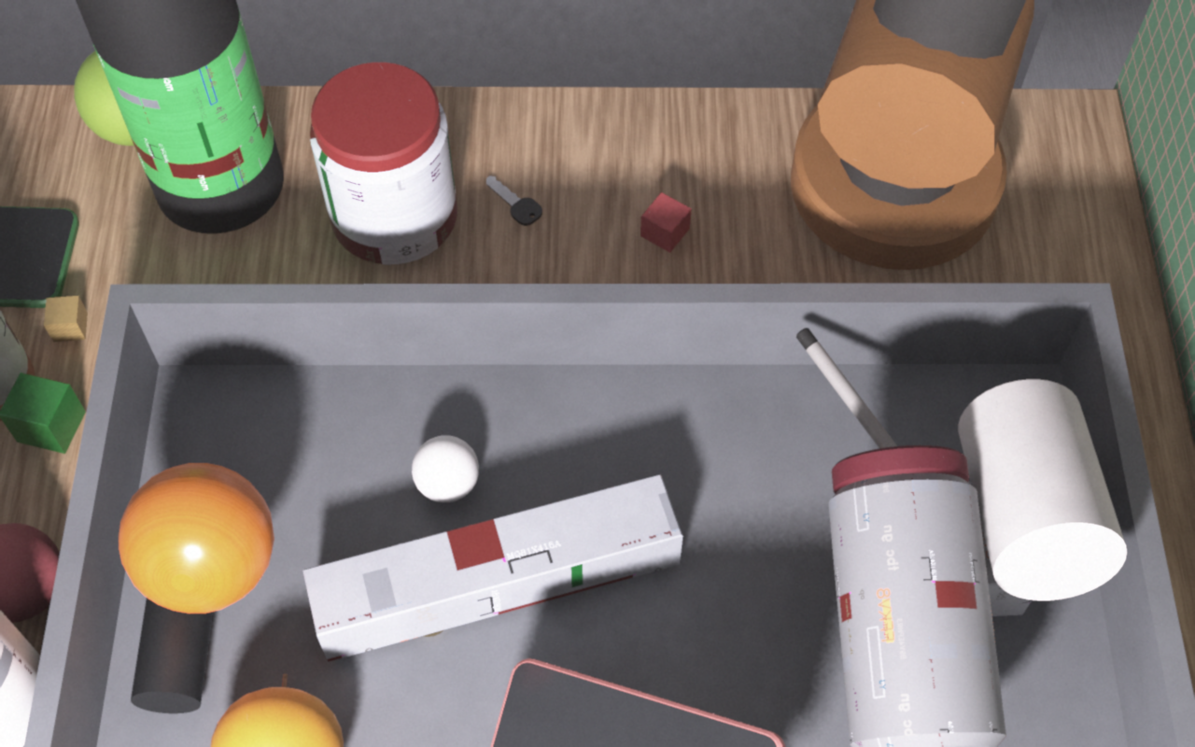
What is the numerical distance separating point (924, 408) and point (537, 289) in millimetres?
255

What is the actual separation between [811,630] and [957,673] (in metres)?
0.137

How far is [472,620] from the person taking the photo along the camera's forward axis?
891 millimetres

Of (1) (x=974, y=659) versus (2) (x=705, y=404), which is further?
(2) (x=705, y=404)

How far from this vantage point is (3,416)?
928 millimetres

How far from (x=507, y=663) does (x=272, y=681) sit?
134 millimetres

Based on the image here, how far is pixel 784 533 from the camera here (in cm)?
92.5

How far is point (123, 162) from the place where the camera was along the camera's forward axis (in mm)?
1069

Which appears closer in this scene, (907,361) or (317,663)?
(317,663)

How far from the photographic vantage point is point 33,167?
106.7cm

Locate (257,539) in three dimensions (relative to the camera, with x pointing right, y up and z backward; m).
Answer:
(-0.181, -0.088, -0.823)

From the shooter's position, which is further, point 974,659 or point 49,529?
point 49,529

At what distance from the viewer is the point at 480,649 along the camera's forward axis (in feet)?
2.914

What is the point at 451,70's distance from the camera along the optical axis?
4.524ft

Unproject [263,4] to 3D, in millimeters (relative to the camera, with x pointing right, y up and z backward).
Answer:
(-282, 312, -1308)

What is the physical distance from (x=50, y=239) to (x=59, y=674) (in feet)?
1.118

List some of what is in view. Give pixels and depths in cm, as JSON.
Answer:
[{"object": "block", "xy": [42, 413], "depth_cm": 92.7}, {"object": "key", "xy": [516, 204], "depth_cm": 104.8}]

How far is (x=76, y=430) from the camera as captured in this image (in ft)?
3.153
